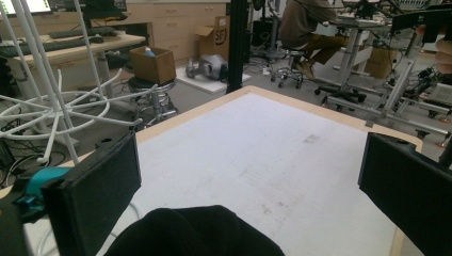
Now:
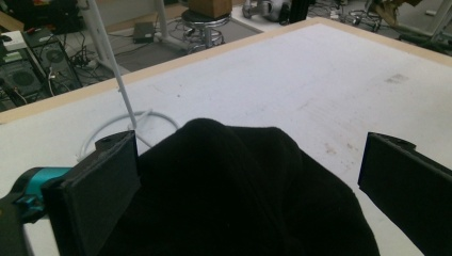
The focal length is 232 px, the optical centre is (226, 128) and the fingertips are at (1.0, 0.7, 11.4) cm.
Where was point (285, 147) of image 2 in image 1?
[225, 226]
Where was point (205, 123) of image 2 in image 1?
[161, 213]
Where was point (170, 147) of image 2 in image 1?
[134, 239]
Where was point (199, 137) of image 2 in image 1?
[160, 230]
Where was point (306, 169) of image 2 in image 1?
[244, 236]
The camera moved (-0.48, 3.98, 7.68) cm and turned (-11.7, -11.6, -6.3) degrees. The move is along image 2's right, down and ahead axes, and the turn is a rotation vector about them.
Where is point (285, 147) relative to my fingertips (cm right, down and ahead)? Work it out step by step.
In image 1: (225, 226)
Lens distortion: small
Without the rotation = (225, 226) rotated by (11.7, 11.6, 6.3) degrees = (263, 177)
Parallax in y = 177 - 147 = 30 px
Pixels from centre = 177 - 128 = 49 px
Depth = (focal length × move down - pixels from centre × move ahead) / parallax = (232 × 3.98 - 49 × 7.68) / 30 = (923.36 - 376.32) / 30 = 547.04 / 30 = 18.2 cm
Right of the camera = (x - centre x) × depth / focal length = (285 - 226) × 18.2 / 232 = 4.6 cm
Down from the camera = (y - centre y) × depth / focal length = (147 - 128) × 18.2 / 232 = 1.5 cm
From the fingertips = (right, down, depth) - fingertips = (4.6, 1.5, 18.2) - (1.0, 0.7, 11.4) = (3.6, 0.8, 6.8) cm
If I closed now, would that point be between the fingertips? no
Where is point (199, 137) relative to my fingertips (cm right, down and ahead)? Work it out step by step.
In image 1: (160, 230)
Lens distortion: small
Without the rotation = (160, 230) rotated by (11.7, 11.6, 6.3) degrees = (204, 170)
Parallax in y = 170 - 137 = 33 px
Pixels from centre = 170 - 128 = 42 px
Depth = (focal length × move down - pixels from centre × move ahead) / parallax = (232 × 3.98 - 42 × 7.68) / 33 = (923.36 - 322.56) / 33 = 600.8 / 33 = 18.2 cm
Right of the camera = (x - centre x) × depth / focal length = (199 - 226) × 18.2 / 232 = -2.1 cm
Down from the camera = (y - centre y) × depth / focal length = (137 - 128) × 18.2 / 232 = 0.7 cm
From the fingertips = (right, down, depth) - fingertips = (-2.1, 0.7, 18.2) - (1.0, 0.7, 11.4) = (-3.1, 0.0, 6.8) cm
If I closed now, would that point be between the fingertips? no
